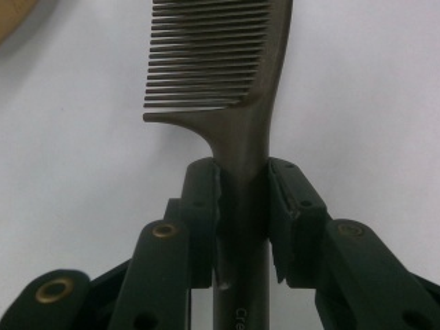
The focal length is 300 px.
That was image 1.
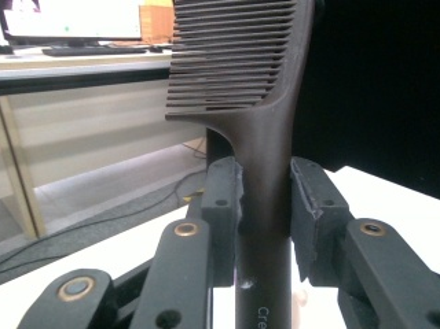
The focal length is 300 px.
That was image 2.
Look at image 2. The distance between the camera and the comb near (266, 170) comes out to 85 mm.
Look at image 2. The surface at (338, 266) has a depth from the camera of 73 mm.
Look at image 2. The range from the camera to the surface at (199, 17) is 91 mm.
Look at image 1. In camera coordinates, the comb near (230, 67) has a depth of 88 mm.
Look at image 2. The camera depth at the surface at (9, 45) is 1241 mm.
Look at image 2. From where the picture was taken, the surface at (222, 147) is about 1352 mm away.
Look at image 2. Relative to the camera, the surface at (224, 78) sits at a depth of 89 mm.
